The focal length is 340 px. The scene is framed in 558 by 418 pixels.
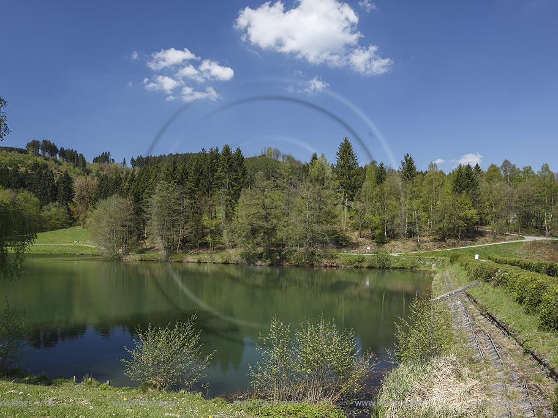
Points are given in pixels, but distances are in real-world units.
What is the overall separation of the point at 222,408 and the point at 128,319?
49.8ft

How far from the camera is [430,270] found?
166 feet

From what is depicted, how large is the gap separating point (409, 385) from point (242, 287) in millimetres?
27787

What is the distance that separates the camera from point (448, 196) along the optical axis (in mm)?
67679

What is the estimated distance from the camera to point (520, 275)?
1830 cm

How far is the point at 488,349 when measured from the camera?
1339 cm

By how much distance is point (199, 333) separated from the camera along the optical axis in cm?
1868

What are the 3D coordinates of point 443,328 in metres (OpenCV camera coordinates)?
(6.17, 4.49, 12.97)

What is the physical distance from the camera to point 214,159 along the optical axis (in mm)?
75690

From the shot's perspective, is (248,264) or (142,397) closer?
(142,397)

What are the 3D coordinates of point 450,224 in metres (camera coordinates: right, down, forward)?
(30.82, 2.88, 62.22)

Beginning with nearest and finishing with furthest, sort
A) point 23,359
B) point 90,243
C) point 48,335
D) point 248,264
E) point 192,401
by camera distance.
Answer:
point 192,401, point 23,359, point 48,335, point 248,264, point 90,243

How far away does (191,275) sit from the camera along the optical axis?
4368cm

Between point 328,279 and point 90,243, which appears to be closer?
point 328,279

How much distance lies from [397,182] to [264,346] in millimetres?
58562

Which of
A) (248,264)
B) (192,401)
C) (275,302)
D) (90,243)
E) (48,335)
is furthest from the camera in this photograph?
(90,243)

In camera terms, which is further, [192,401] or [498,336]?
[498,336]

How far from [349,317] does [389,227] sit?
46401mm

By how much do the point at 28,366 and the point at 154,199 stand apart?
166 ft

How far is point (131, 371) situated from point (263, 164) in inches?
2503

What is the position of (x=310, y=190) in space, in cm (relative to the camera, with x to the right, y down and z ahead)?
(529, -314, 5842)

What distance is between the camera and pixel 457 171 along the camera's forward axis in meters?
72.7

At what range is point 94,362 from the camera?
49.0 feet
